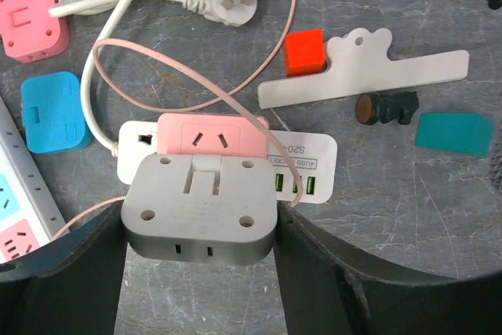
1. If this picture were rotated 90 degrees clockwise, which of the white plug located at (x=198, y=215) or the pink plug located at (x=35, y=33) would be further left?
the white plug
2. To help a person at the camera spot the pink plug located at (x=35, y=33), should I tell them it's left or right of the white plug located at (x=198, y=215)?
left
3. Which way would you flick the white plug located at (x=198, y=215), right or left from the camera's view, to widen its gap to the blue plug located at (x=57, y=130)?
right
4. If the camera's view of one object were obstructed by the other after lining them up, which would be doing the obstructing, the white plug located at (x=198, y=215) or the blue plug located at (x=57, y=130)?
the white plug
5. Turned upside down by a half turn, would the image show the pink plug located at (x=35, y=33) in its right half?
yes
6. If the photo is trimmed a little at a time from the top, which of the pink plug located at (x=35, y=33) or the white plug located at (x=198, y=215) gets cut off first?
the pink plug
